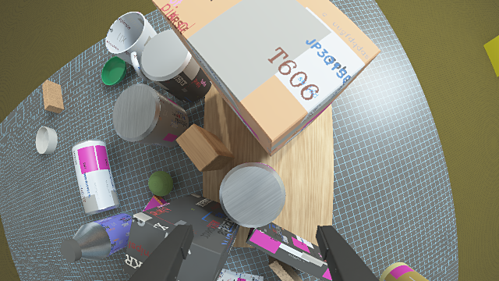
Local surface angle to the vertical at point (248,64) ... 90 degrees
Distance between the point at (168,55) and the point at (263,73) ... 0.192 meters
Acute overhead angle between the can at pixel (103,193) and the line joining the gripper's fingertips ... 72 degrees
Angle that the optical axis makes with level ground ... 82 degrees
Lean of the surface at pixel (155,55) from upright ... 90 degrees
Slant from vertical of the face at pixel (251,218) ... 90 degrees
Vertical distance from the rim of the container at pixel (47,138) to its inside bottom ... 0.021 meters
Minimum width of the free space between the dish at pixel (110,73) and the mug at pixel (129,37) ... 0.008 meters
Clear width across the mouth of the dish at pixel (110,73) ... 0.056 meters
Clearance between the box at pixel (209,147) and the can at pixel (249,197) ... 0.020 meters
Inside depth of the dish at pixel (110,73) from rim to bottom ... 0.015 meters
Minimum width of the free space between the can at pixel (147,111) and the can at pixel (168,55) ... 0.008 meters
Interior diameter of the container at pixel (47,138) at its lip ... 0.060 meters
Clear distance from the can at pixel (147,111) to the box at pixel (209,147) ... 0.034 meters
